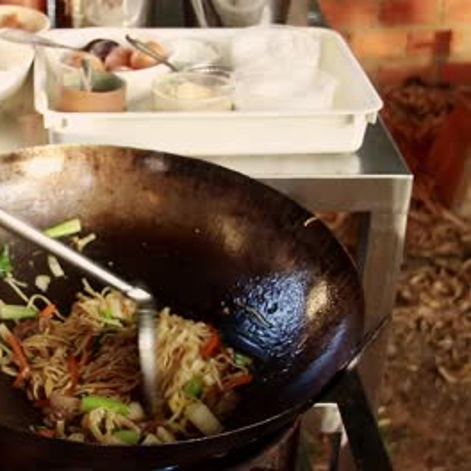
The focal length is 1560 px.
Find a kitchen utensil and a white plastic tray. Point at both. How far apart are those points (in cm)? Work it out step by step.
Kitchen utensil: pixel (11, 223), depth ~ 146.7 cm
White plastic tray: pixel (216, 123), depth ~ 176.0 cm
Gap across the image ~ 25.2 cm
Depth gap = 176.0 - 146.7 = 29.3 cm
Total distance = sqrt(gap across the image**2 + depth gap**2) = sqrt(25.2**2 + 29.3**2) = 38.6 cm
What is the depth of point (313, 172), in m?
1.763
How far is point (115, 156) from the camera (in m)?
1.649
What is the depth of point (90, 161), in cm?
165.6
